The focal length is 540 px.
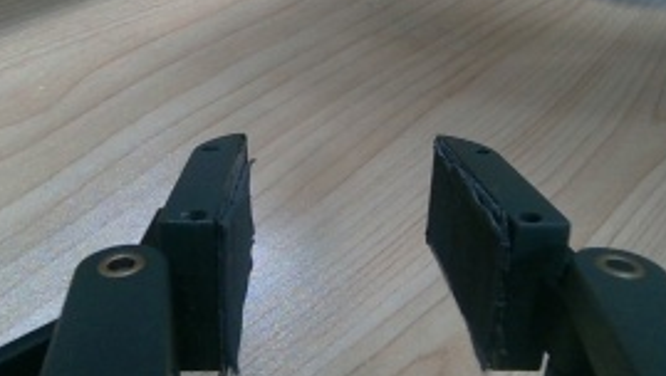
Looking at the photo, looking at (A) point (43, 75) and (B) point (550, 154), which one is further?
(B) point (550, 154)

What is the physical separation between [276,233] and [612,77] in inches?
6.31

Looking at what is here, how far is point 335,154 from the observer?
16.9cm

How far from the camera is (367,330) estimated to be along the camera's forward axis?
143 mm

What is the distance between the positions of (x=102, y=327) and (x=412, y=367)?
98 millimetres

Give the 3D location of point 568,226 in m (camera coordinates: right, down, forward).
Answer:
(0.034, 0.006, 0.079)

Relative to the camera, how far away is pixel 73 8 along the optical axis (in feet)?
0.56

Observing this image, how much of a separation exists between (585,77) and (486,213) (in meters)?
0.16

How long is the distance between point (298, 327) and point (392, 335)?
0.03 meters

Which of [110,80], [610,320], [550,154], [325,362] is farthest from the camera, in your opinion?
[550,154]

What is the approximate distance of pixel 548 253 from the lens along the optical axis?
80 millimetres

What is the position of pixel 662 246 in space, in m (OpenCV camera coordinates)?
(0.110, 0.020, 0.185)

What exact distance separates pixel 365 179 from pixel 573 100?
9.8 centimetres

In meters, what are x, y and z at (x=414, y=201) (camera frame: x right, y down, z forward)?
(0.025, 0.004, 0.168)

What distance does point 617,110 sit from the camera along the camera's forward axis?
0.21 m

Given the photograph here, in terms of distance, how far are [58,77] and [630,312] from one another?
0.16 metres

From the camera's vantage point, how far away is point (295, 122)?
0.562 ft

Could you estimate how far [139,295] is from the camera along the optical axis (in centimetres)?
6.7

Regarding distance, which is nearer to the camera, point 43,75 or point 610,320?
point 610,320

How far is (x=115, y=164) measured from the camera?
148mm

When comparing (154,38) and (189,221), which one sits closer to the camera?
(189,221)

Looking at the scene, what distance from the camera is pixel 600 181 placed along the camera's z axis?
19.2 cm

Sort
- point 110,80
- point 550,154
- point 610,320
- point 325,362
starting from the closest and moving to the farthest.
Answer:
point 610,320 → point 325,362 → point 110,80 → point 550,154
